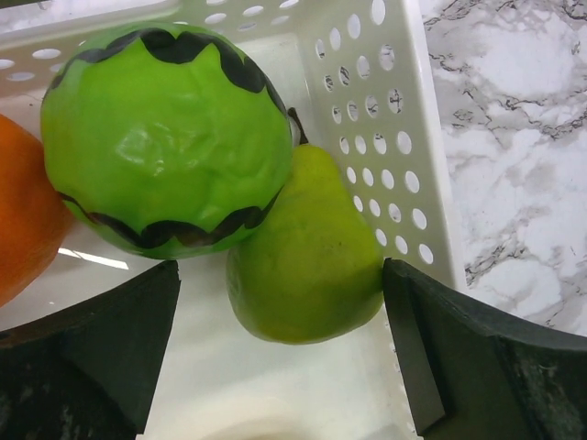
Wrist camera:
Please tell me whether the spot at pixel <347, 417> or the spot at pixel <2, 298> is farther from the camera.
spot at pixel <347, 417>

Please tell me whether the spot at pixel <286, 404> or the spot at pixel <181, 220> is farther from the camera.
spot at pixel <286, 404>

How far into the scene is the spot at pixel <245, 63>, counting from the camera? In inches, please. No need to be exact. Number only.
4

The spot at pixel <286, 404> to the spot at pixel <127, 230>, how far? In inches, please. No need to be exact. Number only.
6

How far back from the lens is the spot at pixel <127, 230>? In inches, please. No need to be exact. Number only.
4

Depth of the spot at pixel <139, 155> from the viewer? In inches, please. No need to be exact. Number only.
4

